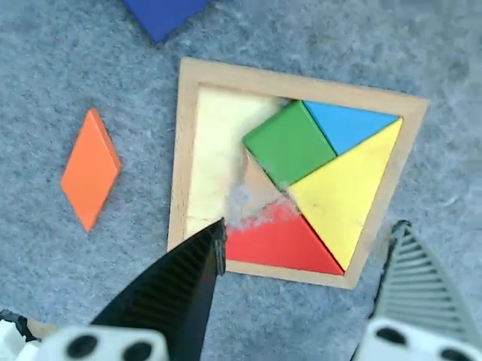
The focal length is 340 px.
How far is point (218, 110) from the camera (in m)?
0.173
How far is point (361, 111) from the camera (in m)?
0.165
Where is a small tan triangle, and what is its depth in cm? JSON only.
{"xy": [254, 191], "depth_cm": 18.8}
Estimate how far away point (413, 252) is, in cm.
10.1
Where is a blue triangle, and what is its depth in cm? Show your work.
Location: (347, 127)
Endpoints: (343, 152), (351, 108)
Size in pixels = sqrt((351 - 343)^2 + (152 - 108)^2) = 45 px
Real size ≈ 2.2 cm
Depth = focal length * real size / size in pixels = 340 * 2.2 / 45 = 16.6 cm
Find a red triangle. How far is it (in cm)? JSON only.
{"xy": [279, 238], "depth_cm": 19.6}
